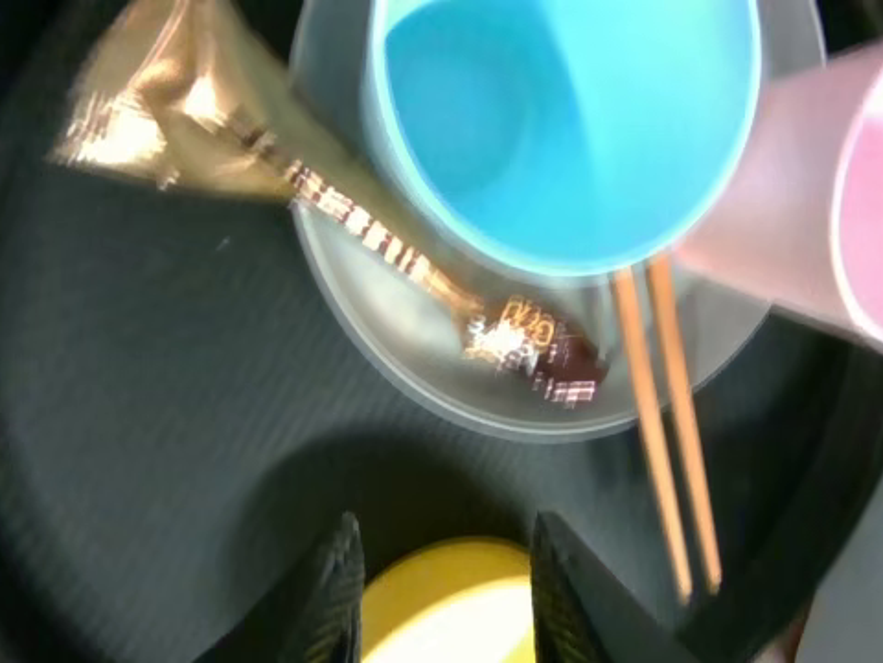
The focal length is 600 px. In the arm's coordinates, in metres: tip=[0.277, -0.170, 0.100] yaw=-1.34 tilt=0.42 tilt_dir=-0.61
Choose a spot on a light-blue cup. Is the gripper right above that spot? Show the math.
Light-blue cup: at (558, 109)
Spot straight below the gripper: (343, 375)
Offset right in the image ≈ 0.063 m
Offset up in the image ≈ 0.085 m
Image right, in the arm's axes = (cos(yaw), sin(yaw)) = (cos(-1.34), sin(-1.34)) = (0.229, -0.973)
Image up, in the arm's axes = (-sin(yaw), cos(yaw)) = (0.973, 0.229)
Move = offset right × image right + offset up × image up = 0.063 × (0.229, -0.973) + 0.085 × (0.973, 0.229) = (0.097, -0.042) m
Goal = tip + move = (0.277, -0.170) + (0.097, -0.042) = (0.374, -0.212) m
Length of the move = √(0.097² + (-0.042)²) = 0.106 m
Lined up (within 0.02 m)? 0.106 ≥ 0.02, so no
